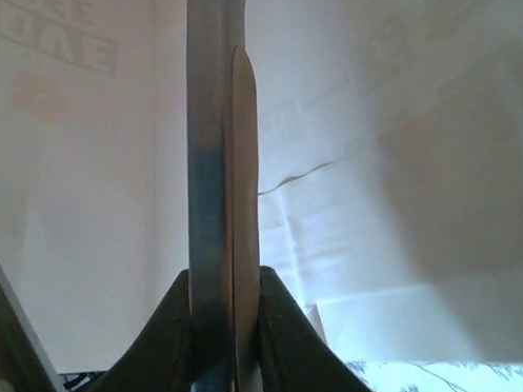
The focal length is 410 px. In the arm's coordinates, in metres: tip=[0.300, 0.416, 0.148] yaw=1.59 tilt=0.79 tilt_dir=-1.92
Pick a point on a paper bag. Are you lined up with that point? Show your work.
Paper bag: pixel (383, 105)
Where the gripper would land if lowered vertically: (420, 172)
Error right in the picture ≈ -0.018 m
Error up in the picture ≈ 0.030 m
Picture right, in the arm's axes = (cos(yaw), sin(yaw)) = (cos(1.59), sin(1.59)) = (-0.019, 1.000)
Picture up, in the arm's axes = (-sin(yaw), cos(yaw)) = (-1.000, -0.019)
Move = error right × picture right + error up × picture up = -0.018 × (-0.019, 1.000) + 0.030 × (-1.000, -0.019) = (-0.030, -0.019) m
New position = tip + move = (0.300, 0.416) + (-0.030, -0.019) = (0.270, 0.397) m
Length of the move = √((-0.030)² + (-0.019)²) = 0.036 m
Lined up (within 0.02 m)? 0.036 ≥ 0.02, so no
